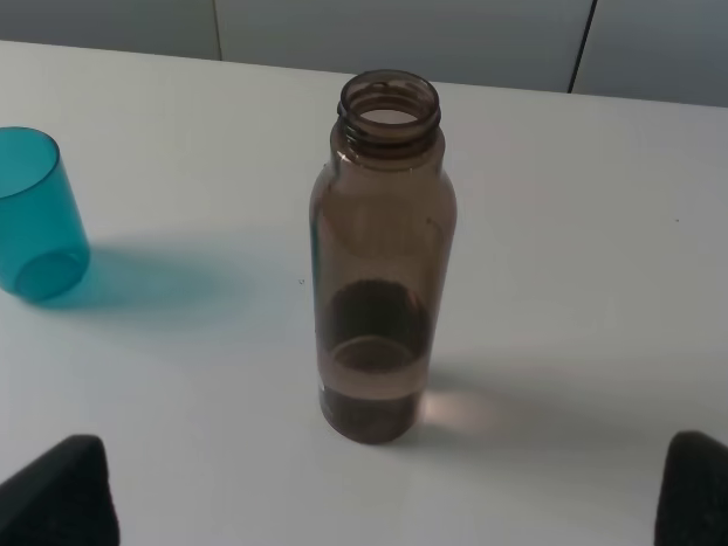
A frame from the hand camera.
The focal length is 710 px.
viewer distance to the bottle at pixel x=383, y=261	30 cm
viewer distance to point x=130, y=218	51 cm
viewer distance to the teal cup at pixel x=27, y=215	42 cm
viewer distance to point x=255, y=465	40 cm
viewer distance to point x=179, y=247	50 cm
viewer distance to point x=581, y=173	57 cm
